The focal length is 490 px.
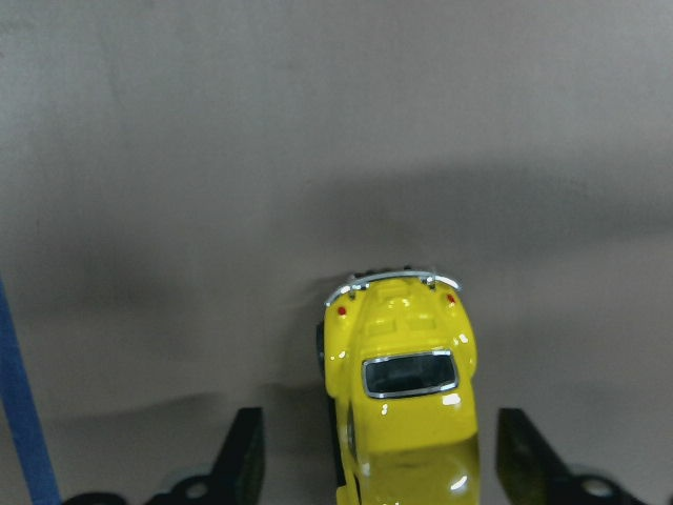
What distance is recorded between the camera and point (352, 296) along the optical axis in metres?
0.148

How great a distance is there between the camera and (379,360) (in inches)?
5.41

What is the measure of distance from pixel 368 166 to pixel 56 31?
0.096 m

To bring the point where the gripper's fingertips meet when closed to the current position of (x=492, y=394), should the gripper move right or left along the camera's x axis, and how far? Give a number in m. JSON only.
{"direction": "right", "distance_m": 0.043}

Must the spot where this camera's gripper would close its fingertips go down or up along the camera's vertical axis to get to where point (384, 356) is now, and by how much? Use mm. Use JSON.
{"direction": "up", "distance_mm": 29}

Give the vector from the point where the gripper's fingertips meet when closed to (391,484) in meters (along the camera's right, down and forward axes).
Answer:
(0.002, 0.006, -0.026)

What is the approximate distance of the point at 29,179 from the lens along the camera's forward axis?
0.472ft

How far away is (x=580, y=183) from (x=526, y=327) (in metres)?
0.052

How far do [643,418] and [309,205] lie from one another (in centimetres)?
14.9

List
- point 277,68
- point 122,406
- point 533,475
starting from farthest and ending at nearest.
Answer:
1. point 122,406
2. point 277,68
3. point 533,475

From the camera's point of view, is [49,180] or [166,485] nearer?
[49,180]

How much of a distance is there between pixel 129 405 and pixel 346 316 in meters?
0.082

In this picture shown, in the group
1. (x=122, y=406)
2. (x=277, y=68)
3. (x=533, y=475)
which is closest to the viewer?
(x=533, y=475)

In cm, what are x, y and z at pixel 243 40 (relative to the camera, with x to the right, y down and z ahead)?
(-2.7, -6.1, 13.9)

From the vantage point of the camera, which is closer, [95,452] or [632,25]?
[632,25]

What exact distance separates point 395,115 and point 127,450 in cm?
14.4

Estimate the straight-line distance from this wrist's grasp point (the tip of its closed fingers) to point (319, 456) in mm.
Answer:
29

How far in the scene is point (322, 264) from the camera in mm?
158

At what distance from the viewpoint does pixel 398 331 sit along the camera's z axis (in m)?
0.140

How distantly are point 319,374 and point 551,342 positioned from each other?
8.2 centimetres

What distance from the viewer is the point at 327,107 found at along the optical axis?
0.146 metres

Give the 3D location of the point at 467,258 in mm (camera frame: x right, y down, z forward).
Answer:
(42, 1, 162)

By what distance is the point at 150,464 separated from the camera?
6.72 inches

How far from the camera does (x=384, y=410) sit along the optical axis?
13.4 centimetres

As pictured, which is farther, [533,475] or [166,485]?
[166,485]

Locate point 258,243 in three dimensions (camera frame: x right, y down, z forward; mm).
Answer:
(-26, -3, 155)

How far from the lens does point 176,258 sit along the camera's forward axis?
0.153 m
